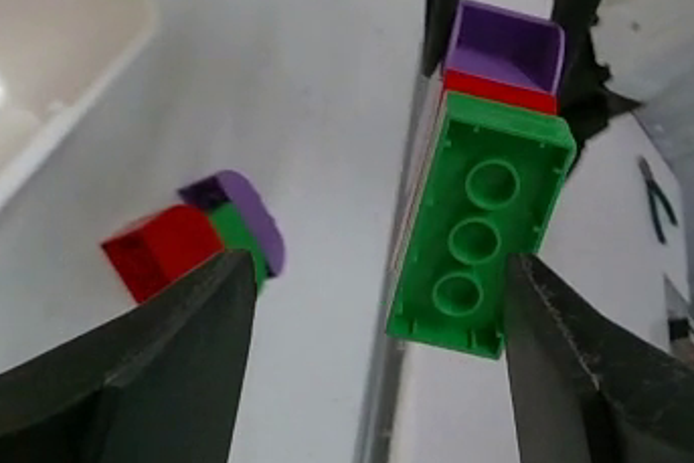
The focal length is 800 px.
> Determine whether the bright green rectangular plastic brick @ (502, 156) is wider than 2 cm.
1) No
2) Yes
2
> Camera distance of the purple brick @ (496, 45)?
1) 23 cm
2) 16 cm
1
> What's the length of the vector from the bright green rectangular plastic brick @ (502, 156) to the purple brick @ (496, 45)?
1) 9 cm
2) 5 cm
2
